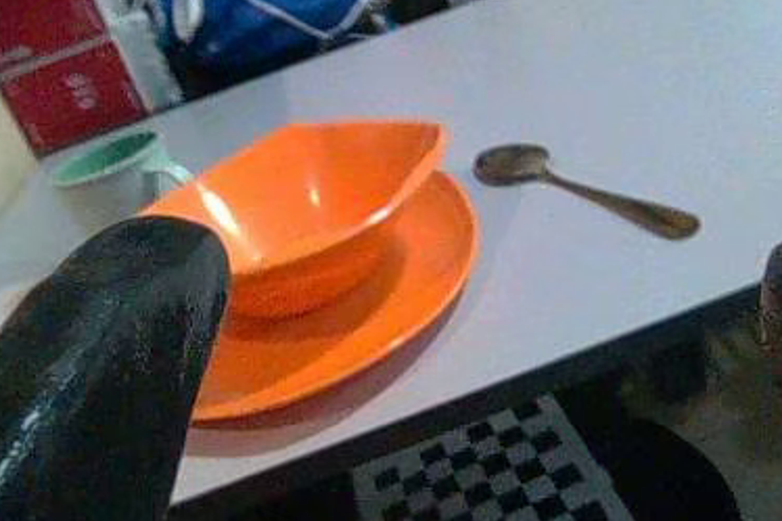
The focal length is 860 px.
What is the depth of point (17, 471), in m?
0.060
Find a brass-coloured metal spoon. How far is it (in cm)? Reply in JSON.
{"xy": [507, 164], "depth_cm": 54.1}
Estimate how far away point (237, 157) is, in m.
0.534
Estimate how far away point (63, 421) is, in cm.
6.4
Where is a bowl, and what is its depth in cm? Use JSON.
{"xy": [302, 206], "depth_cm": 51.5}
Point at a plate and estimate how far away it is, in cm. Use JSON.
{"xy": [268, 363], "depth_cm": 41.7}
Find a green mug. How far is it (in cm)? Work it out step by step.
Location: (116, 178)
Edge pixels: (69, 208), (164, 148)
Size in the image = √((164 - 69)² + (208 - 148)²) = 112 px
Actual size ≈ 7.3 cm
Depth = focal length × actual size / size in the image = 860 × 7.3 / 112 = 56.1 cm
